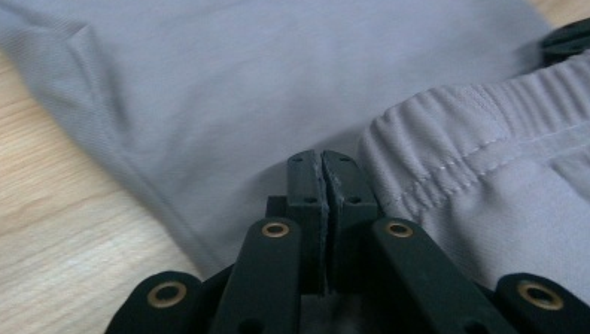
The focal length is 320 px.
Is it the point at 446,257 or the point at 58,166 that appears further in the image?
the point at 58,166

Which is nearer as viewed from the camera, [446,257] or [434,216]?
[446,257]

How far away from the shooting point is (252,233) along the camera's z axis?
71 millimetres

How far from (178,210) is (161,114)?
4.0 centimetres

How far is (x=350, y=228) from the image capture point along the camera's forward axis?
77mm

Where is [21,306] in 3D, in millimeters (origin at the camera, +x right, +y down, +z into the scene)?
(-81, 41, 93)

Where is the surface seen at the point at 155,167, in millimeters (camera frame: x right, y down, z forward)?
(-51, 0, 116)

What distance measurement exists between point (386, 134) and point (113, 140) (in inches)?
3.84

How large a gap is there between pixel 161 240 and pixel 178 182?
2.1cm

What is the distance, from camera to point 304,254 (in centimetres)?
8.0

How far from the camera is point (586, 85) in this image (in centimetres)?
11.1

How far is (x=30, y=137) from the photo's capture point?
0.116 m

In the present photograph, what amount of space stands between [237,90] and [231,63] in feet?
0.051

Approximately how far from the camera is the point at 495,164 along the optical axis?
0.099 m

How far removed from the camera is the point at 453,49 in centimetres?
16.5

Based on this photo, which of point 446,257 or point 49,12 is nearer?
point 446,257

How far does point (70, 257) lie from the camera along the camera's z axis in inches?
3.95

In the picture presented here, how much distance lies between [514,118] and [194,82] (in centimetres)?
12.6

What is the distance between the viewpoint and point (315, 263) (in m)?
0.080

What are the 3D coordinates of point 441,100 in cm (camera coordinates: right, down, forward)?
(5.1, -2.3, 11.4)

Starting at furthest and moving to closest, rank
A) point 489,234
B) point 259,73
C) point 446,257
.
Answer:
point 259,73 → point 489,234 → point 446,257

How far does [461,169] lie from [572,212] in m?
0.036

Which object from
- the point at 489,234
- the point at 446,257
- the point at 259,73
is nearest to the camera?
the point at 446,257
